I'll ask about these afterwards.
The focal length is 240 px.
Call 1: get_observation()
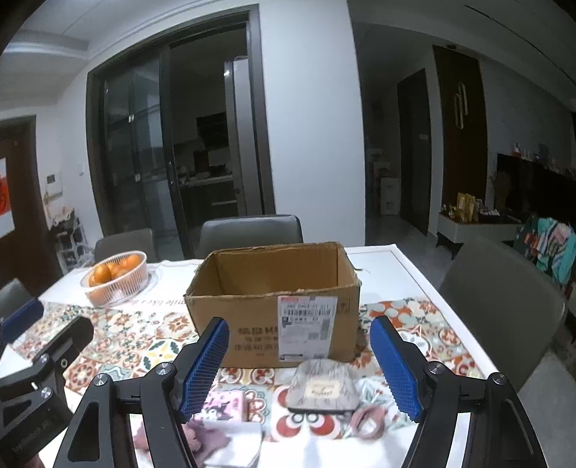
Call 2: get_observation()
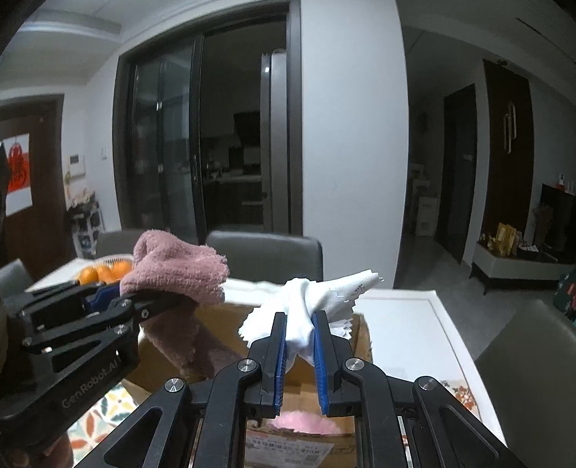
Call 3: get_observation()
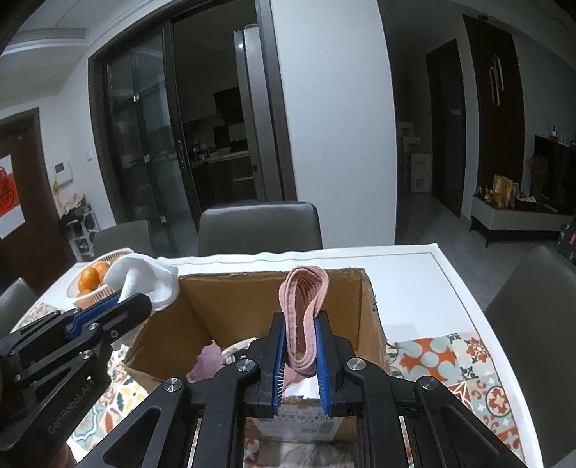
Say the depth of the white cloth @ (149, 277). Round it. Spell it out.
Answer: fourteen centimetres
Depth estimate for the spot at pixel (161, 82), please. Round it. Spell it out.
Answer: one hundred twenty-seven centimetres
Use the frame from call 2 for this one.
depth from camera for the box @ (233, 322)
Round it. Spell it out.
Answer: twenty-eight centimetres
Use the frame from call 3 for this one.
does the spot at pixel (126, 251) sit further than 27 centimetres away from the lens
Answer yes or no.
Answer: yes
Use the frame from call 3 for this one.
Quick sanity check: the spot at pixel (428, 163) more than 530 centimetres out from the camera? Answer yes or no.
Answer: no
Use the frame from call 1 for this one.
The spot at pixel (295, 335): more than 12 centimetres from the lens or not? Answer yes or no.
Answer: yes
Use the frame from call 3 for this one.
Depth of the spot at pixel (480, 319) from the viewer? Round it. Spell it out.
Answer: twenty-nine centimetres
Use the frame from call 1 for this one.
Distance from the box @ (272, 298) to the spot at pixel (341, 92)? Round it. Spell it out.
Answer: one hundred forty-three centimetres
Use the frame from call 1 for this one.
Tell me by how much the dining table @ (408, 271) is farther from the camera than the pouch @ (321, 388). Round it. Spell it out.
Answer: thirty centimetres
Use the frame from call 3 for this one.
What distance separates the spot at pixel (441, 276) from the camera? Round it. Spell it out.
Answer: forty-three centimetres
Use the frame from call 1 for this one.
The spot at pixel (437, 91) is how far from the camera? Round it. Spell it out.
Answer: one hundred eighty-five centimetres
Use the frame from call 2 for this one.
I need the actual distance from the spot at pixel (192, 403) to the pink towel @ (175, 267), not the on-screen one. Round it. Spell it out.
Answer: nine centimetres
